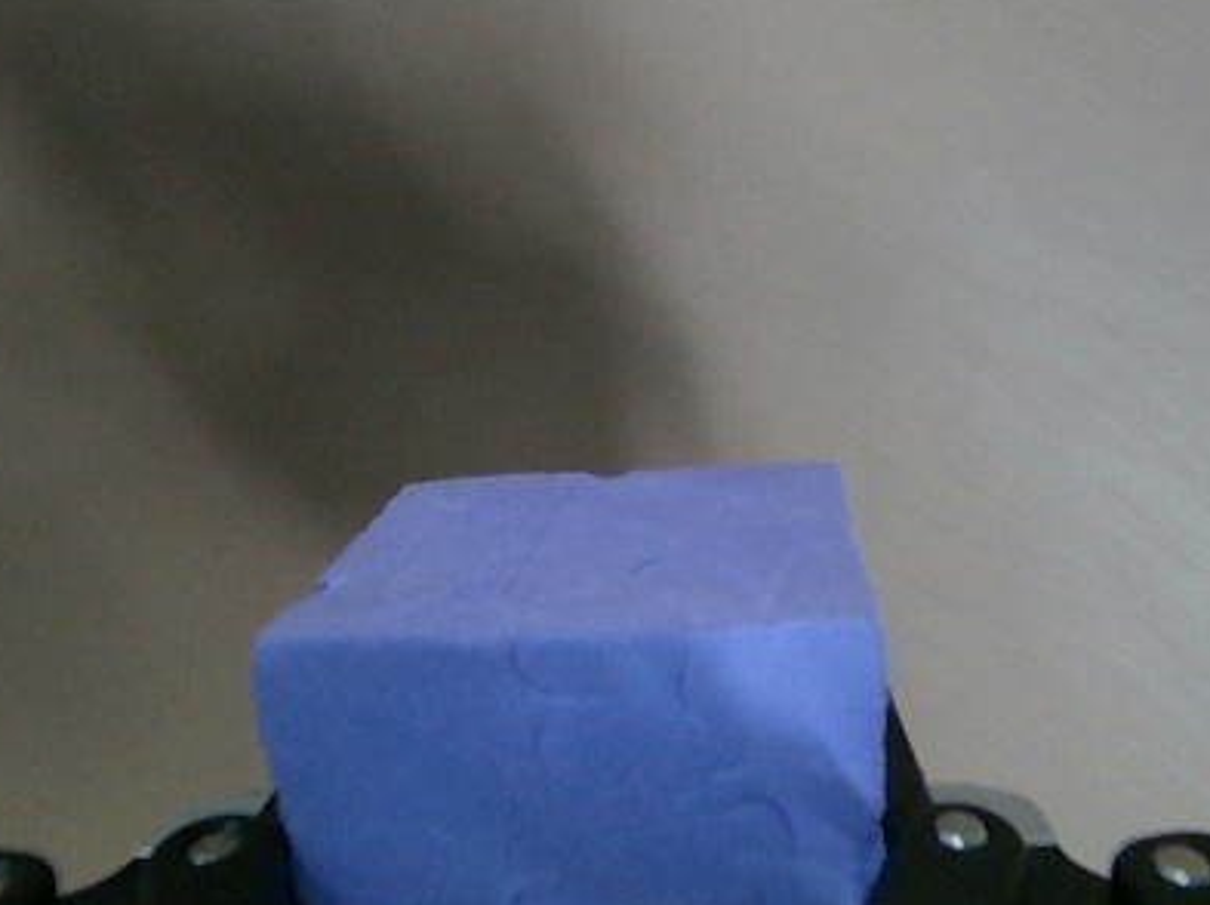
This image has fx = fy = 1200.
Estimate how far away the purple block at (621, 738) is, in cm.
11.1
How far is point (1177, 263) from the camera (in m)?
0.237
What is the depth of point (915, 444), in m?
0.242
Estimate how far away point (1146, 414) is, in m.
0.239
